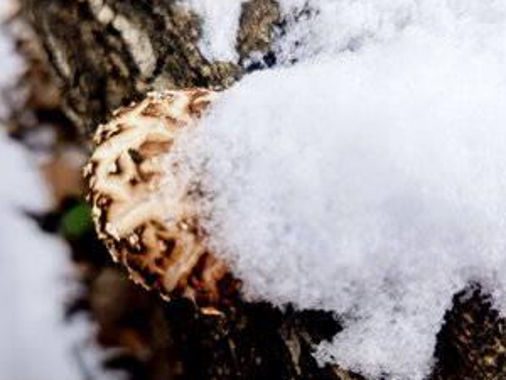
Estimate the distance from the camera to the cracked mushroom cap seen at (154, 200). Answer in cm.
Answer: 20.9 cm.
